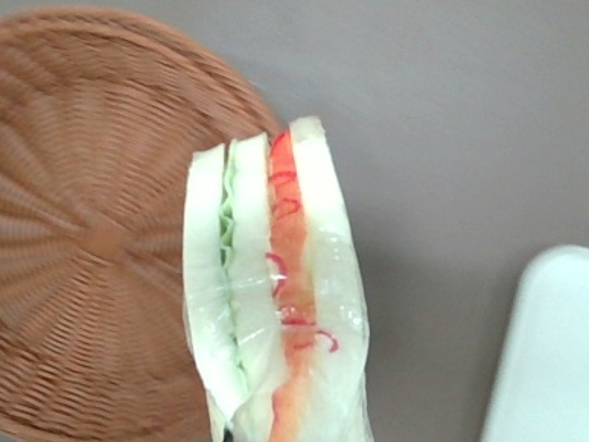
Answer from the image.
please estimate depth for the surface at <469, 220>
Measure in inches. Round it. 16 inches.
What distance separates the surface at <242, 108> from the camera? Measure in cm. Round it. 37 centimetres.
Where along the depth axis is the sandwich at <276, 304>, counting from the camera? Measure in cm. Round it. 15 centimetres.
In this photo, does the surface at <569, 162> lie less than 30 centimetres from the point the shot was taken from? No.
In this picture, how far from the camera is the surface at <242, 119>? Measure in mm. 371 millimetres.
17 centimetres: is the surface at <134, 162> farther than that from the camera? Yes.
